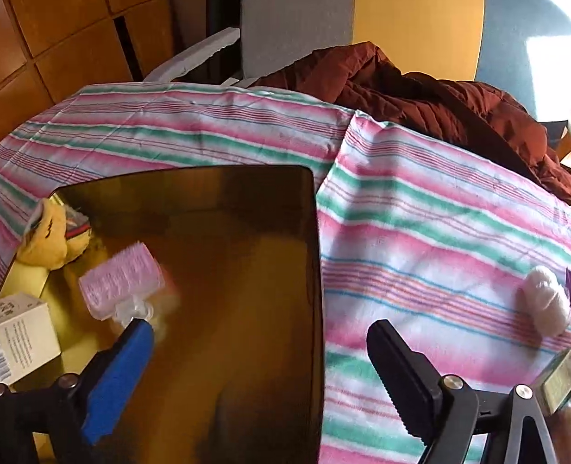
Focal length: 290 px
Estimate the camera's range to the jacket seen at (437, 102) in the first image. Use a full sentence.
From where the picture was taken, the jacket seen at (437, 102) in the first image is about 39.4 centimeters away.
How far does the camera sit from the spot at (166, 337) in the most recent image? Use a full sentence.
The z-distance from the camera to the spot at (166, 337) in the most recent image is 19.3 centimeters.
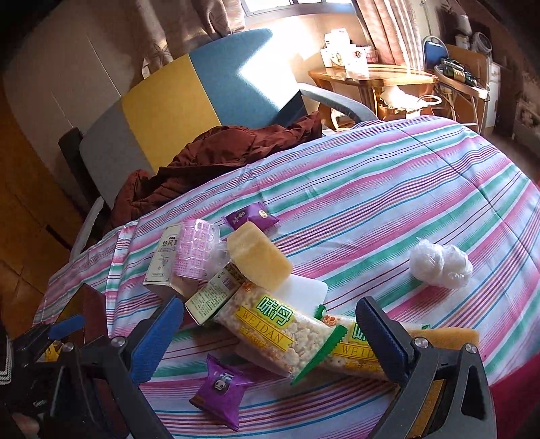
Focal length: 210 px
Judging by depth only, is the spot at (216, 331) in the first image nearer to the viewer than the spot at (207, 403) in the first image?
no
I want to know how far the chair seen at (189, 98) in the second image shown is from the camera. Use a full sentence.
The chair seen at (189, 98) in the second image shown sits 68.6 centimeters from the camera.
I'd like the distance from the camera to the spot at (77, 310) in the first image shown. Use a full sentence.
The camera sees the spot at (77, 310) in the first image shown at a depth of 20.4 centimeters.
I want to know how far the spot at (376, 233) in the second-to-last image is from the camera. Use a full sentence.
The distance between the lens and the spot at (376, 233) in the second-to-last image is 24.1 centimeters.
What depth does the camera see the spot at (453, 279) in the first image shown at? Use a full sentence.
The range from the camera to the spot at (453, 279) in the first image shown is 21.3 centimeters.
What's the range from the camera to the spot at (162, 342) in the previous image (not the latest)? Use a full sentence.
The z-distance from the camera to the spot at (162, 342) in the previous image (not the latest) is 19.0 centimeters.
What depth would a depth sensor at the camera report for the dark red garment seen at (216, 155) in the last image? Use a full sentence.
The camera is separated from the dark red garment seen at (216, 155) in the last image by 48.2 centimeters.
